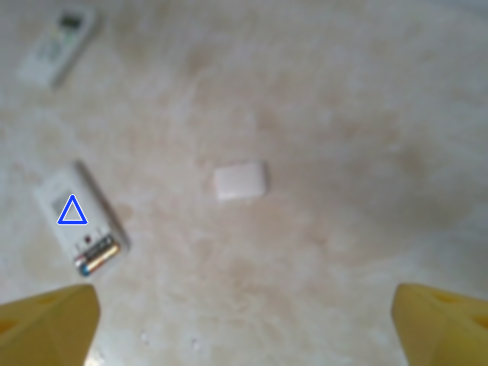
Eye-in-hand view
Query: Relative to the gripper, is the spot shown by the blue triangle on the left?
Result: Yes
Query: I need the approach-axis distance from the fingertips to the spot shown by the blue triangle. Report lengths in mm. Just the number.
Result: 204
